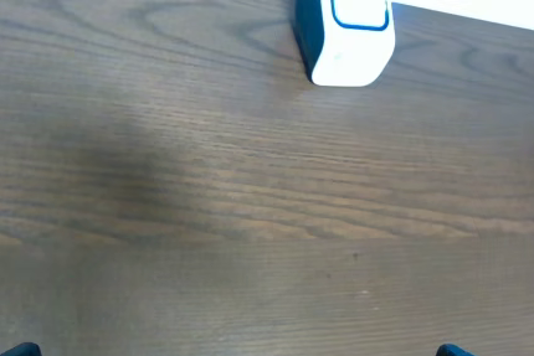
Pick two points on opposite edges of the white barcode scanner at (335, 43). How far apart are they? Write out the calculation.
Real span ≈ 10.5 cm
Edge pixels: (298, 43), (394, 43)
Span in the image = 394 - 298 = 96 px
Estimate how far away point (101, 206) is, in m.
0.332
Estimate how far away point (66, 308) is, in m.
0.296
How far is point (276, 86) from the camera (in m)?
0.438
